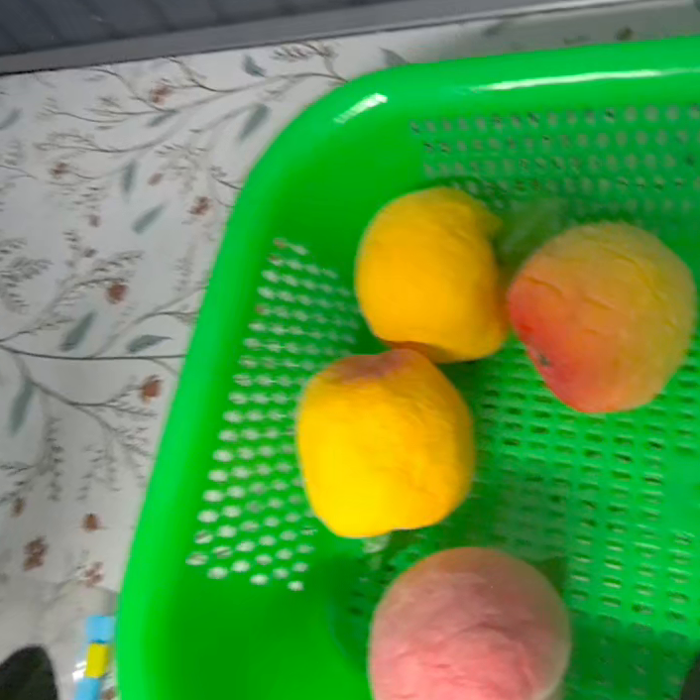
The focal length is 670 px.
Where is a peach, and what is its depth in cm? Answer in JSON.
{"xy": [602, 298], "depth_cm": 21.8}
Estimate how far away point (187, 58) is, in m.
0.484
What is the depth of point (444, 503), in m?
0.250
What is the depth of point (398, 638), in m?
0.221
